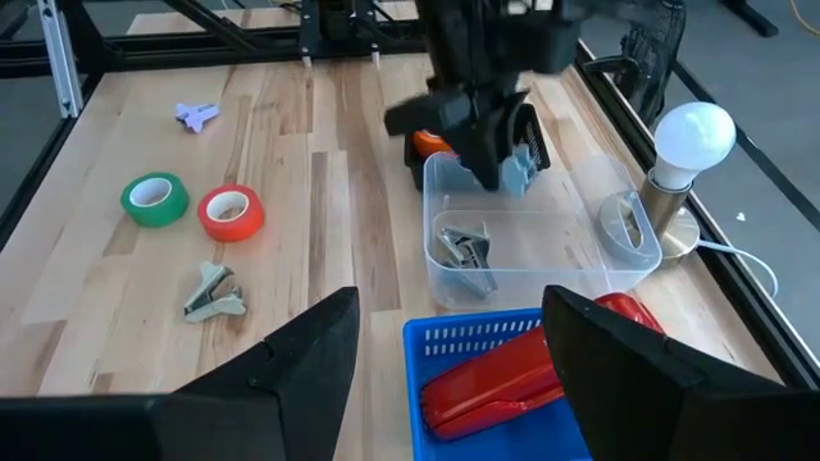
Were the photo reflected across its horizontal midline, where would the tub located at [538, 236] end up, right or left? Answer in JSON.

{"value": "right"}

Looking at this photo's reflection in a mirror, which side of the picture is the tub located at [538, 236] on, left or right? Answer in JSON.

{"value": "left"}

